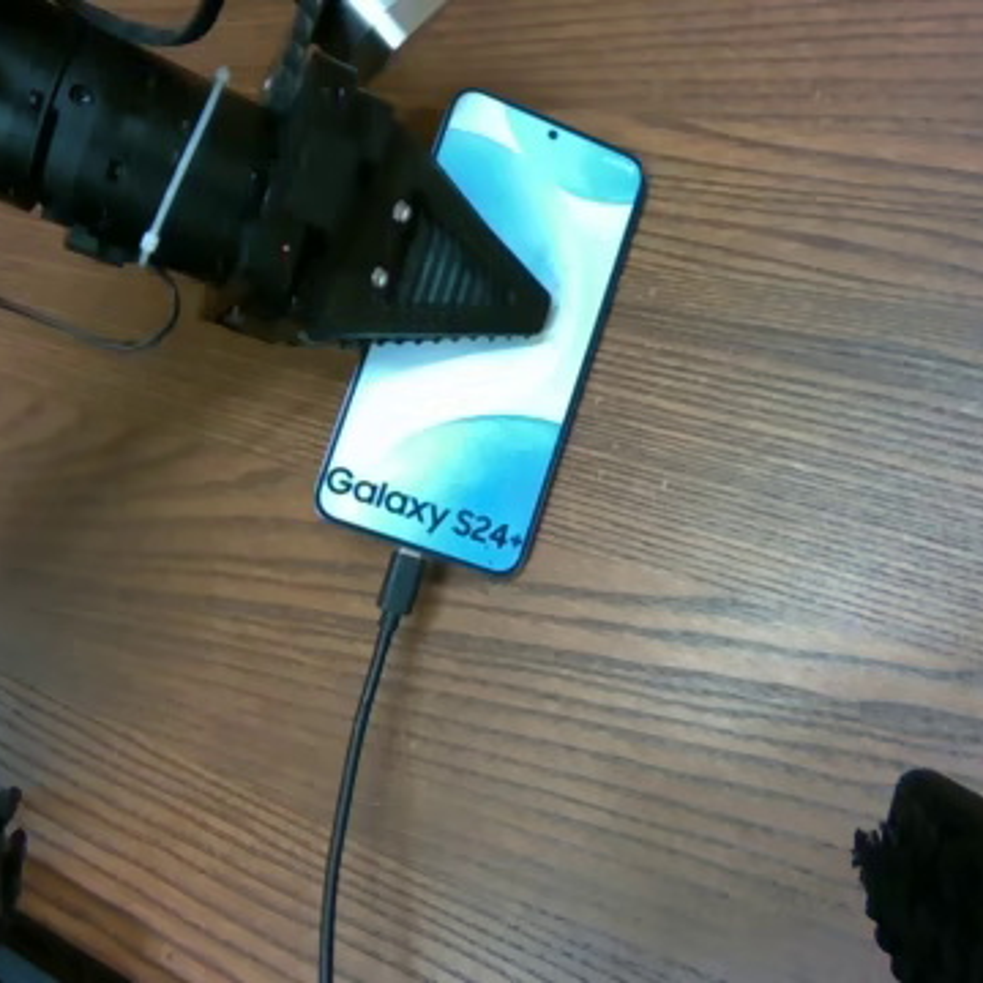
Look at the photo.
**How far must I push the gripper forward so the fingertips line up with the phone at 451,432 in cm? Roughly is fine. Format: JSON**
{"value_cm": 22}

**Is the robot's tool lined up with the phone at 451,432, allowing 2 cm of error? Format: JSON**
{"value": false}

